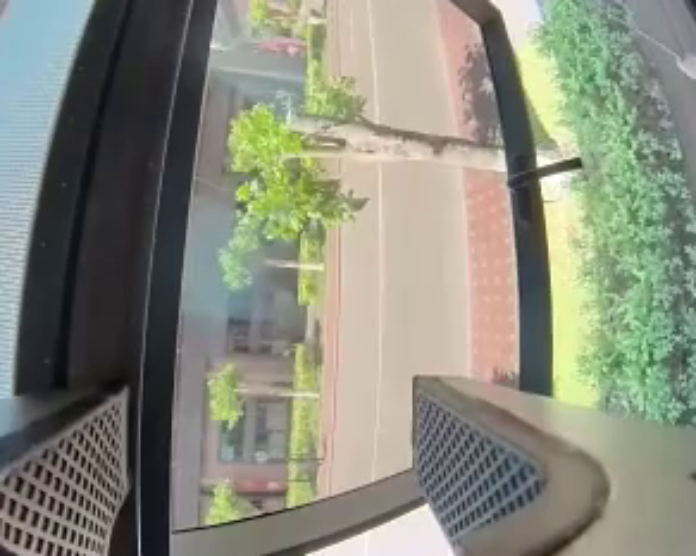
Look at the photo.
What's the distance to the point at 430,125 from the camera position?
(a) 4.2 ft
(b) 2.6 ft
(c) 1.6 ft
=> (c)
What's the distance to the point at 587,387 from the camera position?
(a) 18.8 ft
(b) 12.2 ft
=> (b)
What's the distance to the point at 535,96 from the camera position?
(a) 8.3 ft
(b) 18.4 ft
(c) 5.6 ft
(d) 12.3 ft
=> (d)
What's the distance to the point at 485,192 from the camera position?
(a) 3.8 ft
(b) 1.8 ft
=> (b)
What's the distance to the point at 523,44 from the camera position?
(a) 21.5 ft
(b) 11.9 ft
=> (b)
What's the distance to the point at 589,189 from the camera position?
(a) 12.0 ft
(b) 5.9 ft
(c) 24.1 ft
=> (a)
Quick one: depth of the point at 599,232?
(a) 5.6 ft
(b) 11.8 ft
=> (b)
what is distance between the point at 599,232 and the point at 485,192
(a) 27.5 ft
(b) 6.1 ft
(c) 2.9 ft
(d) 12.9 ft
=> (d)
